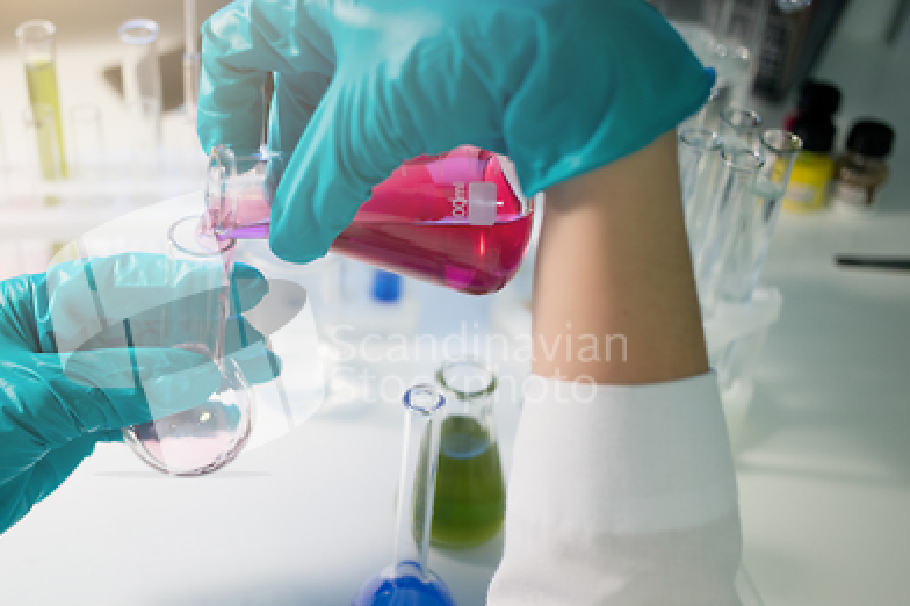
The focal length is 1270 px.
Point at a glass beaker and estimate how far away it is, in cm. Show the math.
Position in the image: (398, 217)
Opposite edges: (205, 189), (530, 233)
Size in the image = √((530 − 205)² + (233 − 189)²) = 328 px
Real size ≈ 13.6 cm
Distance from the camera = focal length × real size ÷ size in the image = 1270 × 13.6 ÷ 328 = 52.7 cm
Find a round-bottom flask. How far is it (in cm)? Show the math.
Position in the image: (203, 337)
Opposite edges: (196, 474), (200, 219)
Size in the image = √((200 − 196)² + (474 − 219)²) = 255 px
Real size ≈ 11.0 cm
Distance from the camera = focal length × real size ÷ size in the image = 1270 × 11.0 ÷ 255 = 54.8 cm
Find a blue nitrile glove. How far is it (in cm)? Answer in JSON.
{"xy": [10, 423], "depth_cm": 52.3}
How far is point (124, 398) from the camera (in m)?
0.528
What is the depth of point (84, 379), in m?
0.532
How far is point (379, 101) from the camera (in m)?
0.475
